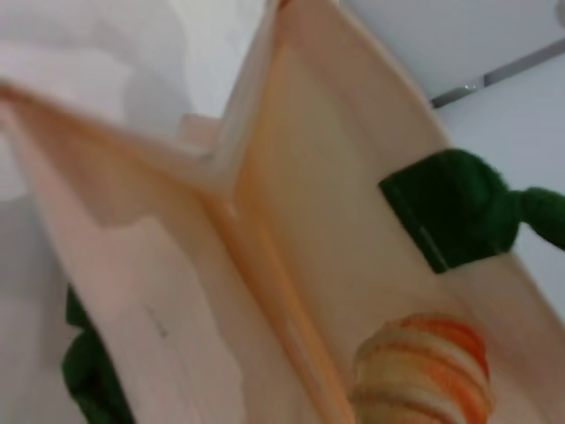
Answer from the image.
Question: How much farther away does the surface at (456,87) sit than the surface at (515,21), in inches?
Answer: 3.8

Question: Say whether the surface at (453,56) is located less than 40 in from the camera that shot this. Answer yes or no.
Answer: yes

Question: Along the viewing direction, how far away is the surface at (512,87), in inches?
Answer: 26.5

Question: Could you tell me how far apart the surface at (512,87) and the surface at (453,56) really are, in inches?
Answer: 3.3

Question: I'd like the distance from the camera to the surface at (508,58). I need it in inches.
Answer: 25.8

Question: For this image, determine the depth of the surface at (526,45). I need it in inches.
Answer: 25.0

